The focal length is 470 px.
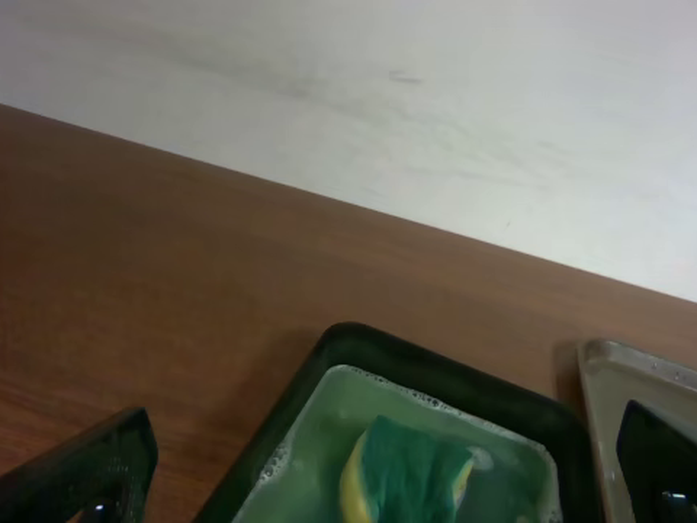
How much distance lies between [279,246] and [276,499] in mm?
282

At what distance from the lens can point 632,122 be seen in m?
0.53

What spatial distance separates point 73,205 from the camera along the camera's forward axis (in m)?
0.47

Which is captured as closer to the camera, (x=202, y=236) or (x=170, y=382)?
(x=170, y=382)

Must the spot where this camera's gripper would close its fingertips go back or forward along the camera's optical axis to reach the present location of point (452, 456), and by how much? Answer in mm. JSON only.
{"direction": "forward", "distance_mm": 171}

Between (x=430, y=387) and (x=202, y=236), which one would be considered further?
(x=202, y=236)

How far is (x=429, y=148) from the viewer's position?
1.914 ft

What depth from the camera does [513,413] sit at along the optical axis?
1.064 feet

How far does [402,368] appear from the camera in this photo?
34.1 cm

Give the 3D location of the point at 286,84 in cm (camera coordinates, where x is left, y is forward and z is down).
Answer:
(7.3, 57.8, -21.3)

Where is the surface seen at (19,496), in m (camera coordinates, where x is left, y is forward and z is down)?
(0.043, 0.066, 0.031)

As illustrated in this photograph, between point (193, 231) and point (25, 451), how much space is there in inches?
10.30

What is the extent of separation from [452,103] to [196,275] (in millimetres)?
349

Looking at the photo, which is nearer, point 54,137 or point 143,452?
point 143,452

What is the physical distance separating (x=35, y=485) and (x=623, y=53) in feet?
2.00

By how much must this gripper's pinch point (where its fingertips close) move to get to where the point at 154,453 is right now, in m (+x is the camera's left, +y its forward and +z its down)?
(0.047, 0.005, 0.006)

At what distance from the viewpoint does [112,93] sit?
621 millimetres

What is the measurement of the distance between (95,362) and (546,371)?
356 mm

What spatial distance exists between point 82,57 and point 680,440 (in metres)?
0.71

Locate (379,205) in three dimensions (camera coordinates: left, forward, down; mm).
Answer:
(-43, 631, -75)

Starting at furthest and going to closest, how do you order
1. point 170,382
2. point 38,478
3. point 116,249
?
point 116,249
point 170,382
point 38,478

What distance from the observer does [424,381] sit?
0.34 metres

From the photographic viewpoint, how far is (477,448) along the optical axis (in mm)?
314

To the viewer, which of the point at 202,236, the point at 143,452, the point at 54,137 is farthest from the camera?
the point at 54,137

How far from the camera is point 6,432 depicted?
0.26 metres

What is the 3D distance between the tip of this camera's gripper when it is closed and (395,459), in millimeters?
183

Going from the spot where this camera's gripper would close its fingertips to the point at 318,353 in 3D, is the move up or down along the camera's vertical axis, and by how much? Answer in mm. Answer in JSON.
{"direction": "down", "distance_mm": 30}
